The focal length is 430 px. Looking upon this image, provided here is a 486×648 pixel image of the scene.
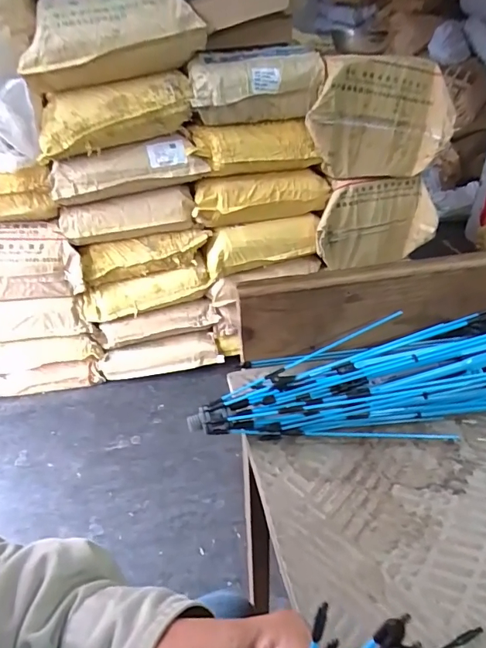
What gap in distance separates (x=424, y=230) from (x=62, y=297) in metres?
1.168

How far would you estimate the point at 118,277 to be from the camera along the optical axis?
1354mm

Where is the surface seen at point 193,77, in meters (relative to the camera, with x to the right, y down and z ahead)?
(-0.127, -0.629, 1.106)

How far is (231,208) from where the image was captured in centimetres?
130.7

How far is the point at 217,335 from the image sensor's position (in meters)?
1.520

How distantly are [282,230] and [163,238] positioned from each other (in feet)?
1.217

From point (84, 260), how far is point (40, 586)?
1174 mm

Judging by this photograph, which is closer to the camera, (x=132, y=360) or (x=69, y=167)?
(x=69, y=167)

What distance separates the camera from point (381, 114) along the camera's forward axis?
121.5cm

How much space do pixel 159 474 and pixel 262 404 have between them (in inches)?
37.27

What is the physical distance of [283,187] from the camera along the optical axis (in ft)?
4.271

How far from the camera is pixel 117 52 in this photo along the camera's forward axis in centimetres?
104.0

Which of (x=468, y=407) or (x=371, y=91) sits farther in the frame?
(x=371, y=91)

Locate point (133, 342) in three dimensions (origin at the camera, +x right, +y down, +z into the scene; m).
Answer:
(-0.367, 0.064, 1.453)

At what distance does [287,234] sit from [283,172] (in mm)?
187

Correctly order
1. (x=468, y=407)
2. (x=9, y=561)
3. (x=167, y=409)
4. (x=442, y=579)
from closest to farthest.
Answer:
(x=9, y=561), (x=442, y=579), (x=468, y=407), (x=167, y=409)

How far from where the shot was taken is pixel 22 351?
137.2 cm

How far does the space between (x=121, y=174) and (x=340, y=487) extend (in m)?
1.067

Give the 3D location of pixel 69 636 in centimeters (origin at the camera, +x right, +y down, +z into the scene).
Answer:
(-8.8, 15.8, 21.9)

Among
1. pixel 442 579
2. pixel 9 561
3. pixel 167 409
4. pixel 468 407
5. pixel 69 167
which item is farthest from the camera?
pixel 167 409

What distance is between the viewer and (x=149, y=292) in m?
1.390

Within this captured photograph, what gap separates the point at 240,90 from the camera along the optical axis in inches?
44.62

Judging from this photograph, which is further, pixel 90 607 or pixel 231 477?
pixel 231 477
